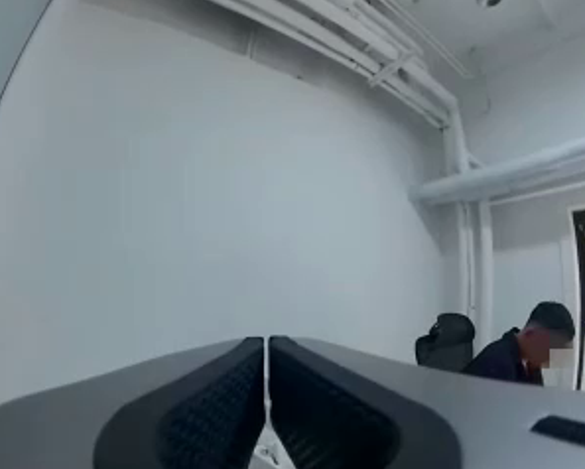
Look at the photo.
distance from camera to the surface at <499, 95> (meters):
2.12
pixel of the white wall:
<190, 192>
